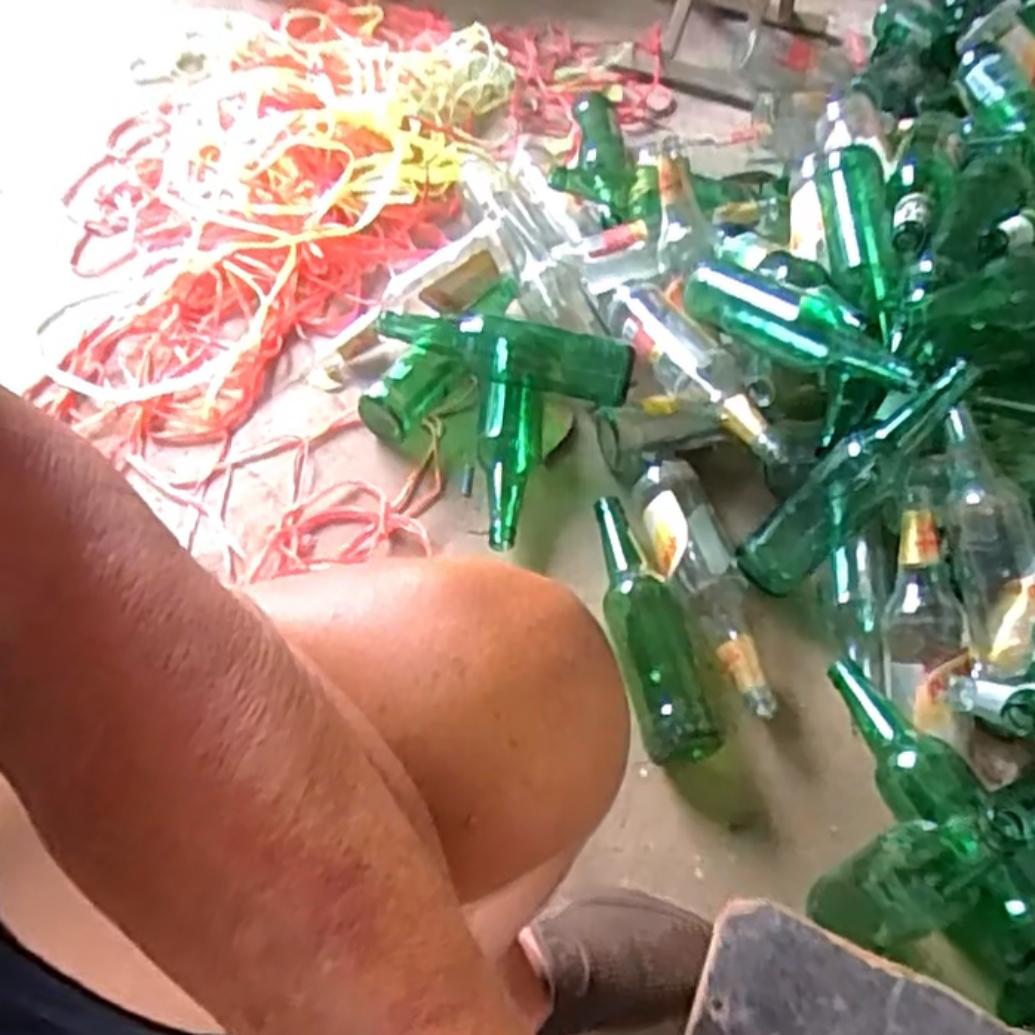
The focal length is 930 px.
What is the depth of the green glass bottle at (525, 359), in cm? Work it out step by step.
Endpoints: (377, 323), (631, 377)
Physical size ~ 27.0 cm
Size in pixels = sqrt((631 - 377)**2 + (377 - 323)**2) = 260 px
Depth = focal length * physical size / size in pixels = 930 * 27.0 / 260 = 96.6 cm
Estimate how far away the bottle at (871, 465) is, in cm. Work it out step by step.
Endpoints: (965, 362), (753, 584)
Physical size ~ 27.7 cm
Size in pixels = sqrt((965 - 753)**2 + (584 - 362)**2) = 307 px
Depth = focal length * physical size / size in pixels = 930 * 27.7 / 307 = 83.9 cm
